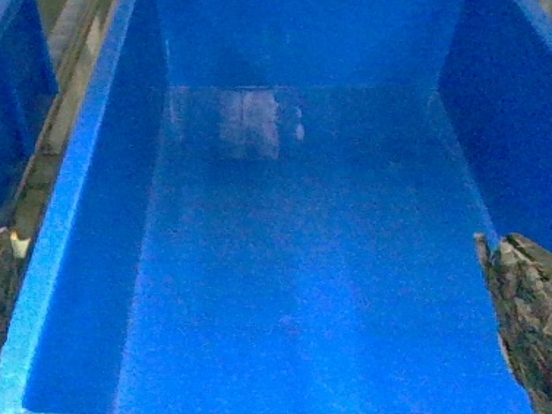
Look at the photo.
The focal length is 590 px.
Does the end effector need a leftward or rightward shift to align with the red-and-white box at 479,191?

This image doesn't seem to have a red-and-white box in it.

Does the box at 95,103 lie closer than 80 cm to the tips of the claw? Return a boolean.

True

